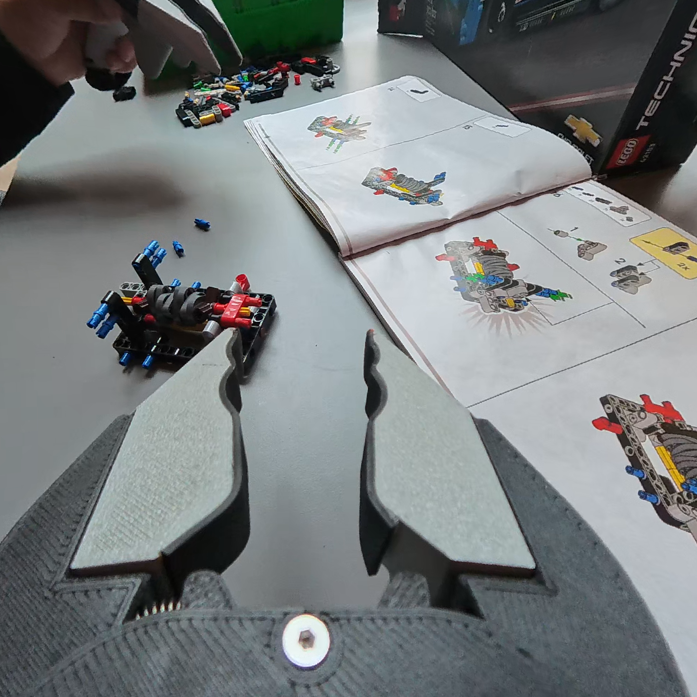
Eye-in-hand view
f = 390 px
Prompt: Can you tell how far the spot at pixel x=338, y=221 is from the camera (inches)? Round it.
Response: The distance between the lens and the spot at pixel x=338, y=221 is 11 inches.

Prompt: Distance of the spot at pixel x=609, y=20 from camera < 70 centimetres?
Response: yep

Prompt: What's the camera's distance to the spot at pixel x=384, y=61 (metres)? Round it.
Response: The spot at pixel x=384, y=61 appears at a camera distance of 0.51 metres.

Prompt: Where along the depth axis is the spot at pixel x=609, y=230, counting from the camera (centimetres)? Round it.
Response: The distance between the lens and the spot at pixel x=609, y=230 is 27 centimetres.

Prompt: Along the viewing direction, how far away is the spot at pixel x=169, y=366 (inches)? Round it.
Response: In this image, the depth of the spot at pixel x=169, y=366 is roughly 9 inches.

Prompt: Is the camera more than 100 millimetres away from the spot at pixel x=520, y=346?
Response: yep

